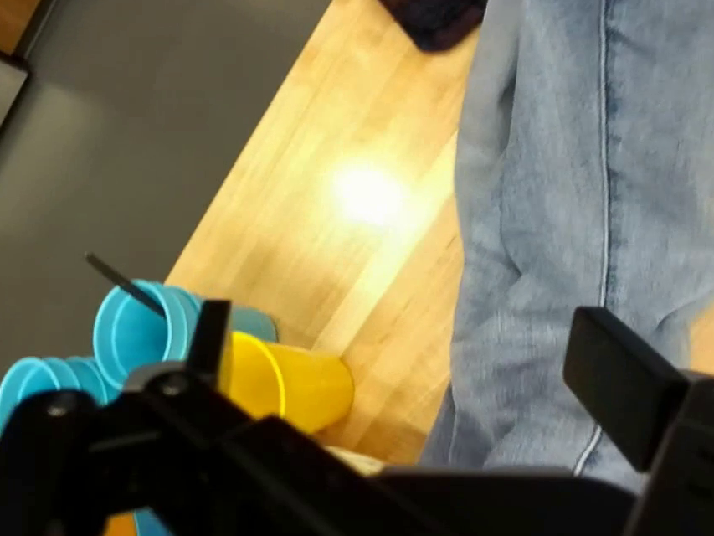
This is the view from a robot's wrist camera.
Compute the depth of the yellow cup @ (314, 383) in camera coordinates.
The camera sees the yellow cup @ (314, 383) at a depth of 0.43 m.
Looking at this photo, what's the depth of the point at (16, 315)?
The depth of the point at (16, 315) is 2.31 m.
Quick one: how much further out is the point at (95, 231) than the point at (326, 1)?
The range offset of the point at (95, 231) beyond the point at (326, 1) is 0.37 m.
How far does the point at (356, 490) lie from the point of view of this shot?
From the lens, the point at (356, 490) is about 0.08 m away.
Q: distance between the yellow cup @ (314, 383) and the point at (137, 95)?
Measured point to point, the yellow cup @ (314, 383) and the point at (137, 95) are 1.99 m apart.
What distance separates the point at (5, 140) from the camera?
From the viewpoint of this photo, the point at (5, 140) is 2.50 m away.
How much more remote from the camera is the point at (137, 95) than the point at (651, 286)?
The distance from the camera to the point at (137, 95) minus the distance to the point at (651, 286) comes out to 1.76 m.
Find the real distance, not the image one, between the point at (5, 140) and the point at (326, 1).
Between the point at (5, 140) and the point at (326, 1), the distance is 1.61 m.
